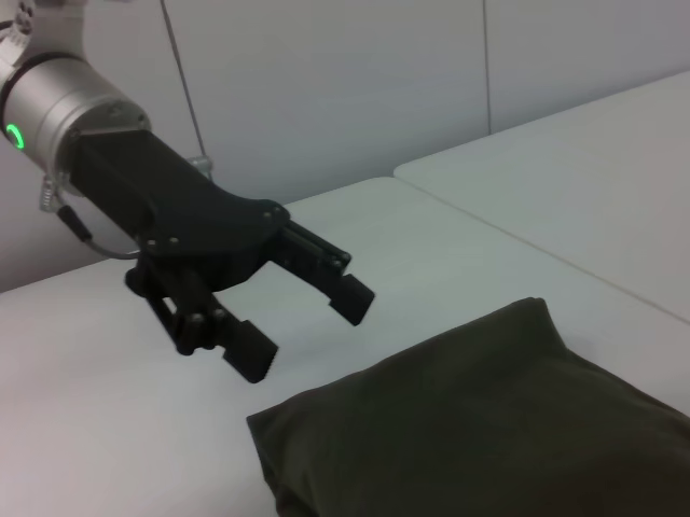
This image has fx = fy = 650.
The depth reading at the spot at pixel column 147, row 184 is 13 in.
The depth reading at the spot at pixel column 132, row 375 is 20 in.
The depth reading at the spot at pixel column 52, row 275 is 29 in.
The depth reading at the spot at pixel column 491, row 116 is 36 in.
